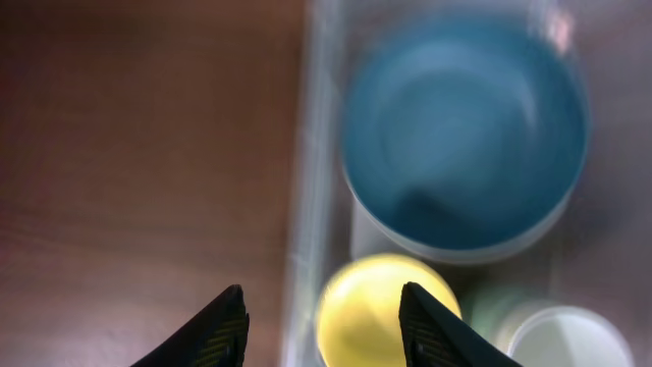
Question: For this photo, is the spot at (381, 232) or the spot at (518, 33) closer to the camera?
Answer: spot at (518, 33)

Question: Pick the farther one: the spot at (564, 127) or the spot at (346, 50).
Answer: spot at (346, 50)

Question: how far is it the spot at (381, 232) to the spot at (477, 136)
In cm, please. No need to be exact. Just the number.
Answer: 14

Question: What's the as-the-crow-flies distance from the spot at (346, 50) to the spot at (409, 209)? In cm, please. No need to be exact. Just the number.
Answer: 19

